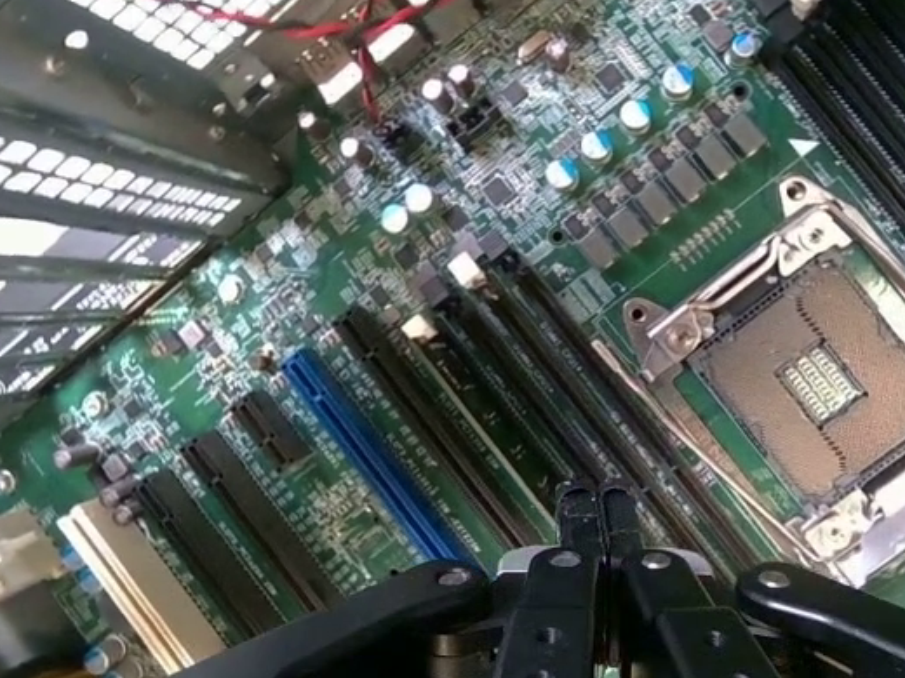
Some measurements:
Quick one: is the empty processor socket under 4.4 in wide?
[A] No
[B] Yes
B
Depth of the empty processor socket from the viewer?
[A] 7.6 in
[B] 15.7 in
A
